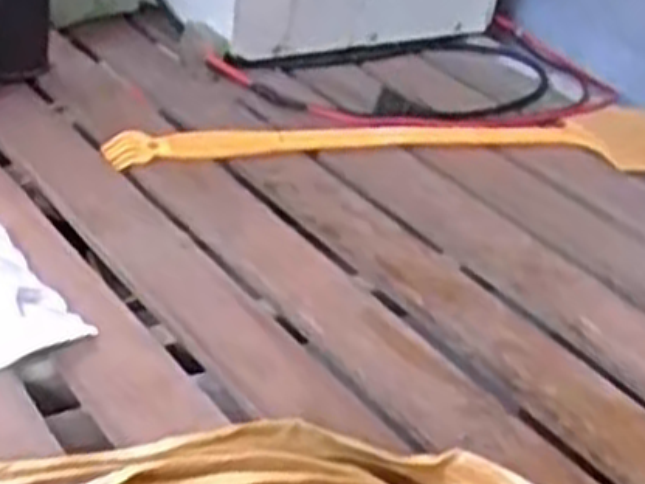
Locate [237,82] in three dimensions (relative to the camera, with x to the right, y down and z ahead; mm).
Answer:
(-72, -136, 1018)

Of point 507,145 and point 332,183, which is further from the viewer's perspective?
point 507,145

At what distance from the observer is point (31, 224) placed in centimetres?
74.8

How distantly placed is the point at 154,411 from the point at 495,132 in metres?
0.445

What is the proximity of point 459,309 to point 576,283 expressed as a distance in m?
0.099

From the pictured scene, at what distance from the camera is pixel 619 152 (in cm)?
98.3

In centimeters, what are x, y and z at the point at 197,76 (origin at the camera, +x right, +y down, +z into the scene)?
(-10.4, -13.7, 98.4)

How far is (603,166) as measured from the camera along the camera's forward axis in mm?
957

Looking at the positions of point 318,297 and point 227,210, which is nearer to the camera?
point 318,297

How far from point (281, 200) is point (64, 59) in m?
0.259

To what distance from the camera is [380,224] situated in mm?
817

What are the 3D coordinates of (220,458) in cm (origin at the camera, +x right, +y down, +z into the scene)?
(-4.6, 9.7, 54.0)

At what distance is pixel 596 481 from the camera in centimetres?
62.7

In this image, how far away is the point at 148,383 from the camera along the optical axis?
2.116 feet

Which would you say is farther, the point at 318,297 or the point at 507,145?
the point at 507,145

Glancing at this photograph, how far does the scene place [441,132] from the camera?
96.0 cm

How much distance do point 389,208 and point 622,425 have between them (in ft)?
0.790

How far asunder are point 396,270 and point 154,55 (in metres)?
0.354

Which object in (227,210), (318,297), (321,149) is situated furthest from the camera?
(321,149)

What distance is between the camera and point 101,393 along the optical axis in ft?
2.078

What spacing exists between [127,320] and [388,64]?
502 mm

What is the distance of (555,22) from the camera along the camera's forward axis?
120.4 cm

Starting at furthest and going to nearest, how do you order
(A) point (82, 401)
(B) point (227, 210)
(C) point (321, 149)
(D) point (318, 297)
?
(C) point (321, 149) → (B) point (227, 210) → (D) point (318, 297) → (A) point (82, 401)
